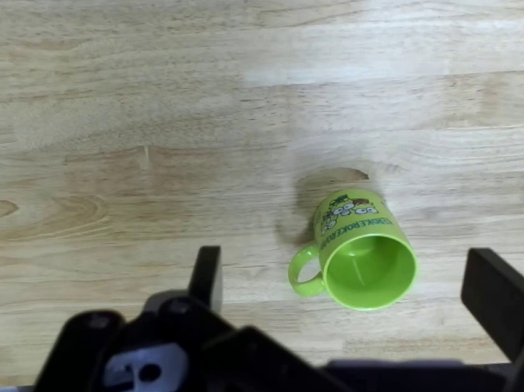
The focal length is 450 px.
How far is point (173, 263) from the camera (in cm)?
51.3
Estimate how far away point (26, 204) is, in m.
0.480
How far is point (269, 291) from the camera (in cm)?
53.3
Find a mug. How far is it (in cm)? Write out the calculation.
Pixel: (377, 276)
Endpoints: (343, 305), (372, 192)
Size in pixels = √((372 − 343)² + (305 − 192)²) = 117 px
Physical size ≈ 11.7 cm
Distance = focal length × physical size ÷ size in pixels = 450 × 11.7 ÷ 117 = 45.0 cm
